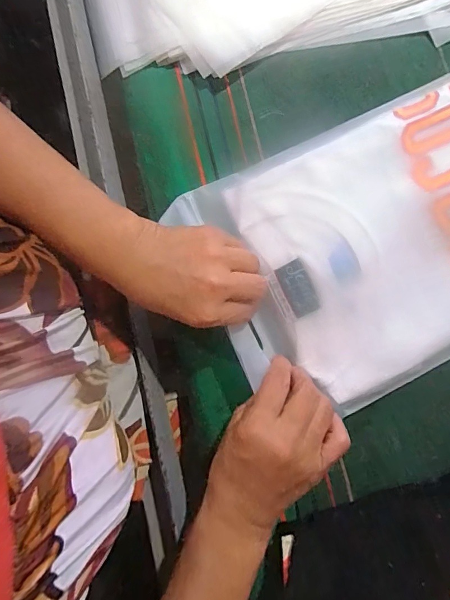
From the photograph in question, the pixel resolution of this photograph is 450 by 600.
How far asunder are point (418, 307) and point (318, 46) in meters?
0.280

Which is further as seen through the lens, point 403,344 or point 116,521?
point 403,344

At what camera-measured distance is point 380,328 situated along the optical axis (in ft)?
1.143

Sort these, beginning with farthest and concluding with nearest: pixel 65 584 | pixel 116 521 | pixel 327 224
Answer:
1. pixel 327 224
2. pixel 116 521
3. pixel 65 584

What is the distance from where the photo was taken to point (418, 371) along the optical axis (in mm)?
358

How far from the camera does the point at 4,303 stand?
0.854 ft

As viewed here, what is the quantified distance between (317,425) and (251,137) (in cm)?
26.6

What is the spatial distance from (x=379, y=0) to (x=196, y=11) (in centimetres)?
19.5

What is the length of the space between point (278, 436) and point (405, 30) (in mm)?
408

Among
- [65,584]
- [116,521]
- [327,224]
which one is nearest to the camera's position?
[65,584]

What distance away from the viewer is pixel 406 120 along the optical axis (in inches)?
13.04

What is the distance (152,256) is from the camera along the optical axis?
300mm

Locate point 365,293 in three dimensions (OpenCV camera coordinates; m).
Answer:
(0.129, -0.010, 0.345)

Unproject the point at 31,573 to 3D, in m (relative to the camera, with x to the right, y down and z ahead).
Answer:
(-0.094, 0.130, 0.252)

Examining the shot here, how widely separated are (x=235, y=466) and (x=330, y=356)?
4.51 inches

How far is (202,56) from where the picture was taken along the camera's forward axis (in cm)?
33.6

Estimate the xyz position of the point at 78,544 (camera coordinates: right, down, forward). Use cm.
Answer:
(-8.1, 13.2, 28.2)

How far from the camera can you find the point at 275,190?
13.74 inches

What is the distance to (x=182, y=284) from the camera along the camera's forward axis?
295mm

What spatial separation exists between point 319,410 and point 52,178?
27.4 centimetres

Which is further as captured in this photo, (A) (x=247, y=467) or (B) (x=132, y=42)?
(B) (x=132, y=42)

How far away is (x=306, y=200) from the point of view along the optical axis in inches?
13.58
